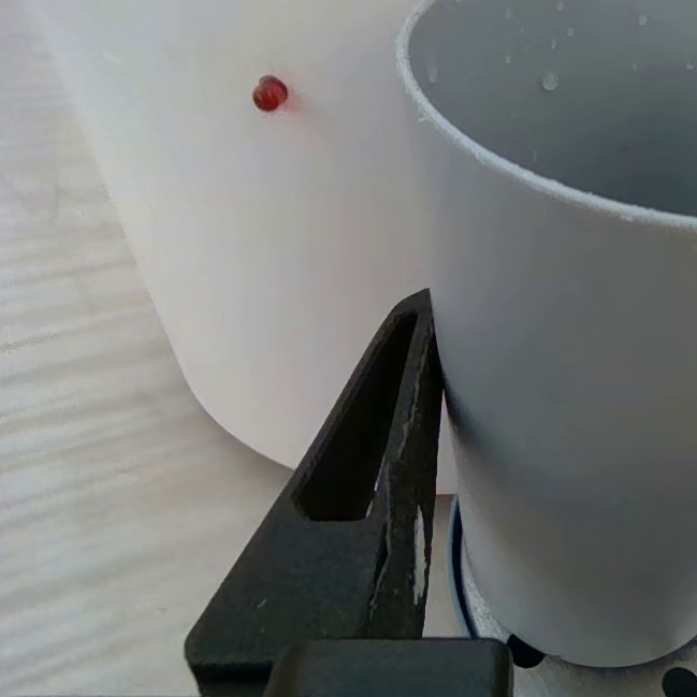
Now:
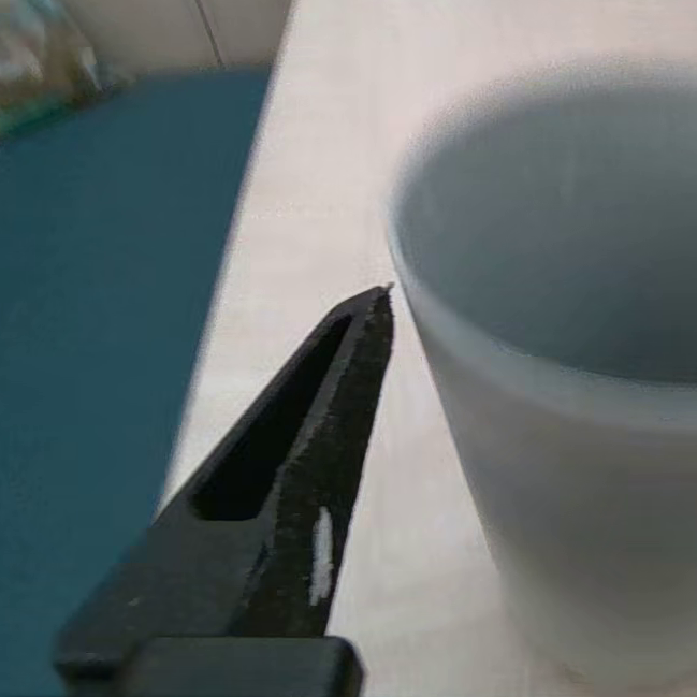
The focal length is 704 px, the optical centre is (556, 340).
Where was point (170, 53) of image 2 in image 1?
out of view
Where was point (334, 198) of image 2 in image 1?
out of view
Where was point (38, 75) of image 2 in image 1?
out of view
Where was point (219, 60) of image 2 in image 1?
out of view
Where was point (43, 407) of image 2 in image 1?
out of view
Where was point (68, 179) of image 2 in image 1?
out of view
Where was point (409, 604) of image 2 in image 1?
out of view
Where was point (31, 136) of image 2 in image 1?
out of view
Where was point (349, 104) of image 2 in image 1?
out of view
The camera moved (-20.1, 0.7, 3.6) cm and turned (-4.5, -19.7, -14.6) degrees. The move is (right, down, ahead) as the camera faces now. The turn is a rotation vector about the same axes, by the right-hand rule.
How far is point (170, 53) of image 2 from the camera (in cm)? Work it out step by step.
In image 1: out of view, so can't triangulate
Estimated depth ≈ 96.9 cm
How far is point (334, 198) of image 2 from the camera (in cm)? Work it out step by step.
In image 1: out of view, so can't triangulate
Estimated depth ≈ 26.2 cm
